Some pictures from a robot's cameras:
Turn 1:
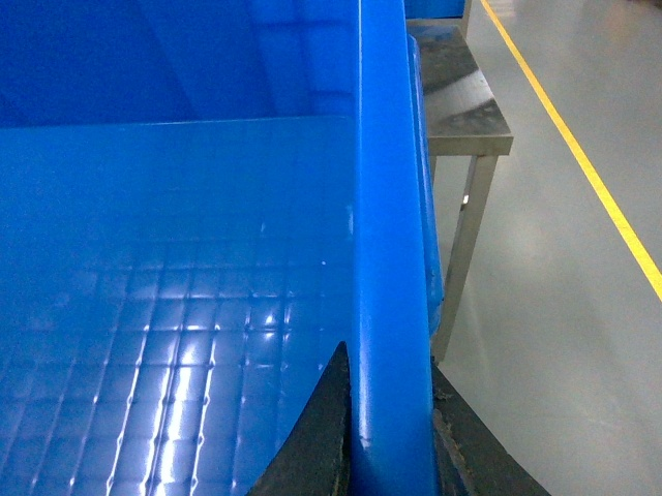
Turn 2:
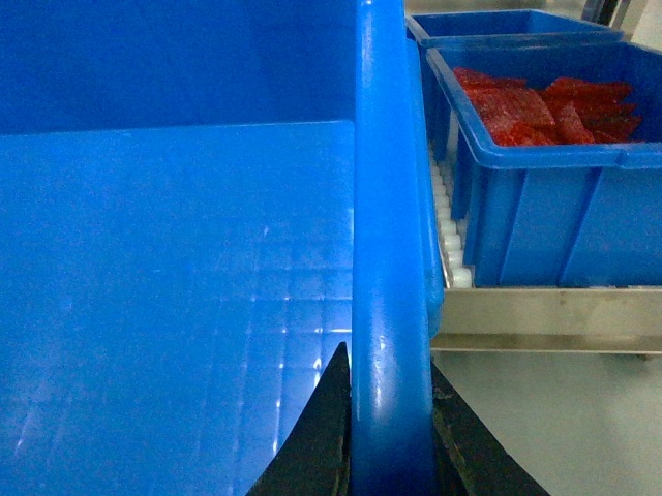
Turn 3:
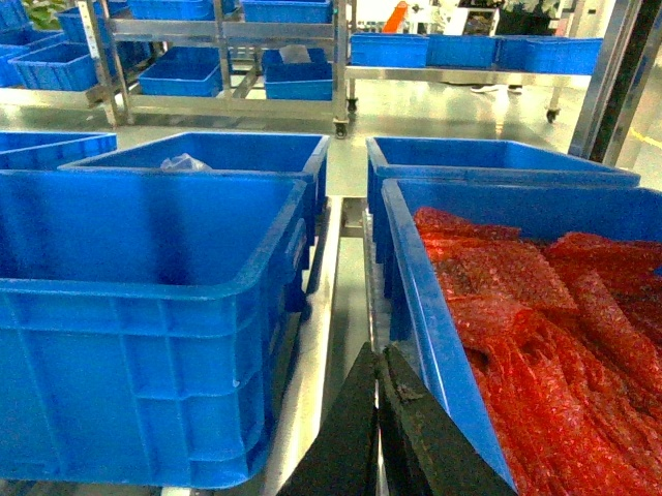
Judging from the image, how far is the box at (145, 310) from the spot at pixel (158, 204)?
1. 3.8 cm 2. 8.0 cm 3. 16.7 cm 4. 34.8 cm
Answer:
4
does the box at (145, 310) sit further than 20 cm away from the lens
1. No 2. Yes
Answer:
2
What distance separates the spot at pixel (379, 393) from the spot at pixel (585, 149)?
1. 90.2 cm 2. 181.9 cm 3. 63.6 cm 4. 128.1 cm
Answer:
1
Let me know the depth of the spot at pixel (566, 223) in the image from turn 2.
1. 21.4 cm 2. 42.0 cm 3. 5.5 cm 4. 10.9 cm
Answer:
2
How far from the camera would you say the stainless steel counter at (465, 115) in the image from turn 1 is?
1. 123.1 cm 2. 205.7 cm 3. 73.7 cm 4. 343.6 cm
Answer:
3
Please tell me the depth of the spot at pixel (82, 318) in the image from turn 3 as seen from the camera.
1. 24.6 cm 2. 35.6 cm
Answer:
1
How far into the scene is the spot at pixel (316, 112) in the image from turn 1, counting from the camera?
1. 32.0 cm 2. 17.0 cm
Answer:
1
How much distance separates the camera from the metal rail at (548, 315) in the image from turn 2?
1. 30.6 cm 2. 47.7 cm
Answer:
2
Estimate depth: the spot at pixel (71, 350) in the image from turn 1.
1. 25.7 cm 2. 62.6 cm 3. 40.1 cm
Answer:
1
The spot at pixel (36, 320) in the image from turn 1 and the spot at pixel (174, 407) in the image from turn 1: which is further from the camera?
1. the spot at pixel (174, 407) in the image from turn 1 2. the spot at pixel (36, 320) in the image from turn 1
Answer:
2
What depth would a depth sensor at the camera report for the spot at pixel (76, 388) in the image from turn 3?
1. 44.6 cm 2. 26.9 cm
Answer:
2
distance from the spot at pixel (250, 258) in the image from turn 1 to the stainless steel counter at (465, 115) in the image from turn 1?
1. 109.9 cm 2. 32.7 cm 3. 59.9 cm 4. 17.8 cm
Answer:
3
